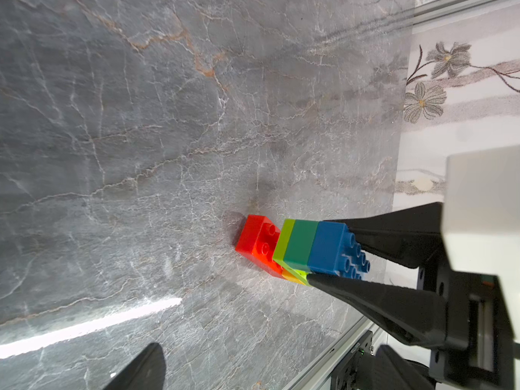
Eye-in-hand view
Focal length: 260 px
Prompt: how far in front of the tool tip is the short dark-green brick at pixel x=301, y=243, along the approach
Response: about 96 mm

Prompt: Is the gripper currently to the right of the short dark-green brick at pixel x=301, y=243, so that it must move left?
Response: no

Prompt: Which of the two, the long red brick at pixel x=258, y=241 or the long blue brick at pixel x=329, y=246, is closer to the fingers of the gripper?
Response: the long blue brick

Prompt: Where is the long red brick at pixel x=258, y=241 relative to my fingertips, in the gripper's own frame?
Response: left: 6 mm, down: 24 mm and forward: 114 mm

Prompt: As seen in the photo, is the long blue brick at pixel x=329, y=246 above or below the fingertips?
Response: above

